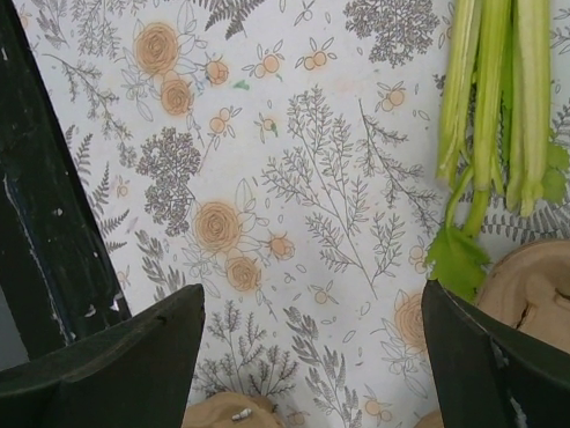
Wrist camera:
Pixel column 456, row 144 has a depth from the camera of 11 inches.
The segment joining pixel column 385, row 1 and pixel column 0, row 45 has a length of 14 inches.
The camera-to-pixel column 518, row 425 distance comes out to 3 inches.
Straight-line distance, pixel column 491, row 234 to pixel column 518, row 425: 9 inches.
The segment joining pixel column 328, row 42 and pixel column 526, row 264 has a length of 8 inches.
